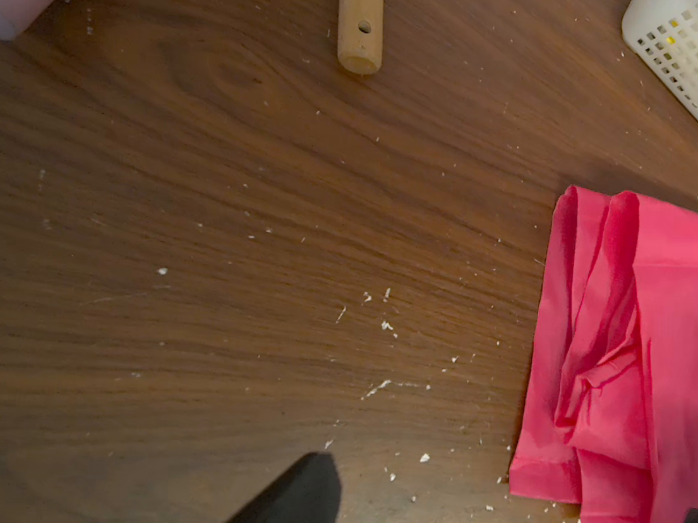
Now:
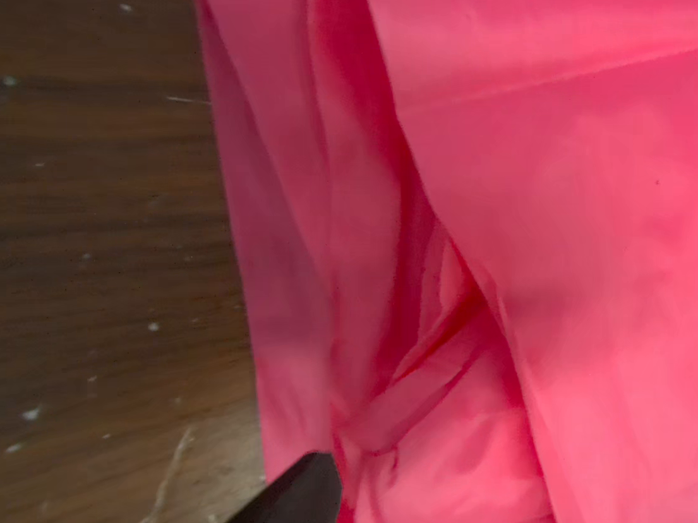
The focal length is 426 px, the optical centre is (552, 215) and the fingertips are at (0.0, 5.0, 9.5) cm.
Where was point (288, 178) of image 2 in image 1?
[576, 273]
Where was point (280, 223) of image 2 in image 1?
[564, 293]
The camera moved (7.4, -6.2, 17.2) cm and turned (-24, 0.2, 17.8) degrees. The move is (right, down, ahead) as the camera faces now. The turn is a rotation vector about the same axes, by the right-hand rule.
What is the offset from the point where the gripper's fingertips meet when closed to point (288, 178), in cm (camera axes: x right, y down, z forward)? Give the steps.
Same point in image 1: (576, 273)
Lens distortion: small
Corrected for the turn = (576, 273) rotated by (24, -0.2, -17.8) degrees = (564, 83)
Disparity in x = 564 - 288 = 276 px
Pixels from centre = 564 - 552 = 12 px
Depth = (focal length · move right - pixels from centre · move ahead) / disparity = (426 · 7.4 - 12 · 17.2) / 276 = (3152.4 - 206.4) / 276 = 2946 / 276 = 10.7 cm
Right of the camera = (x - centre x) · depth / focal length = (288 - 552) · 10.7 / 426 = -6.6 cm
Down from the camera = (y - centre y) · depth / focal length = (178 - 215) · 10.7 / 426 = -0.9 cm
Offset = (right, down, depth) - fingertips = (-6.6, -0.9, 10.7) - (0.0, 5.0, 9.5) = (-6.6, -5.9, 1.2) cm
Would the fingertips close on that exact spot? no
